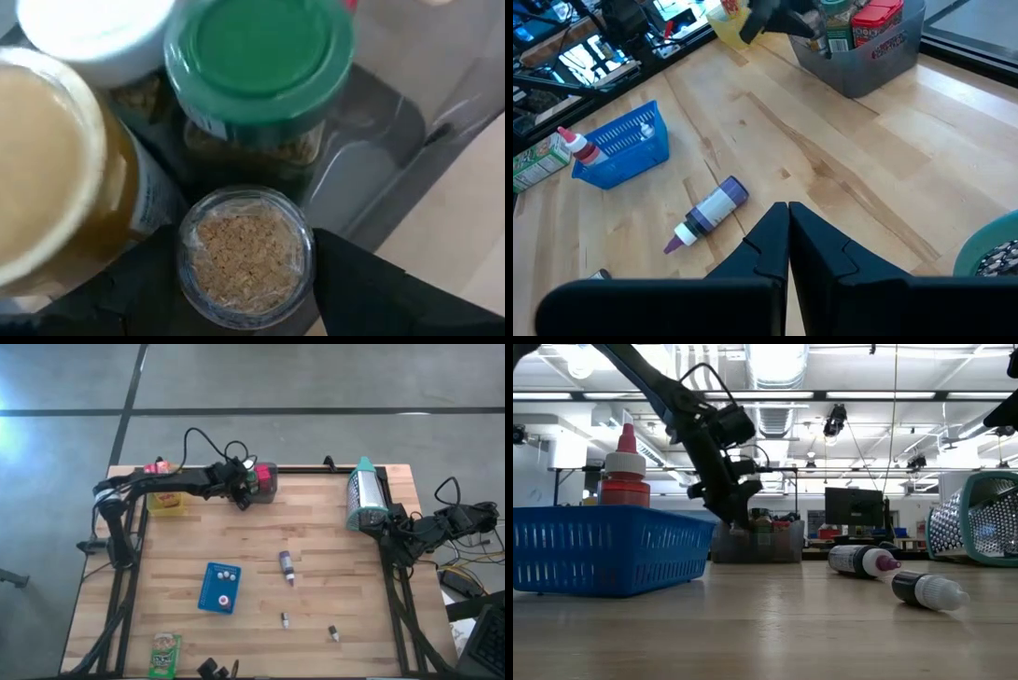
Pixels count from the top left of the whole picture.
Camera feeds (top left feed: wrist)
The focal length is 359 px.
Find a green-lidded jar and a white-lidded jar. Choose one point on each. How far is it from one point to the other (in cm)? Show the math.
Green-lidded jar: pixel (257, 54), depth ≈ 8.2 cm
White-lidded jar: pixel (98, 18), depth ≈ 8.9 cm
Difference across the image ≈ 4.1 cm
Depth difference = 8.9 − 8.2 = 0.7 cm
Distance = √(difference across the image² + depth difference²) = √(4.1² + 0.7²) = 4.2 cm
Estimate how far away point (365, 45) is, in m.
0.204
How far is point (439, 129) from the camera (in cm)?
18.5
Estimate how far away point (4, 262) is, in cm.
7.4
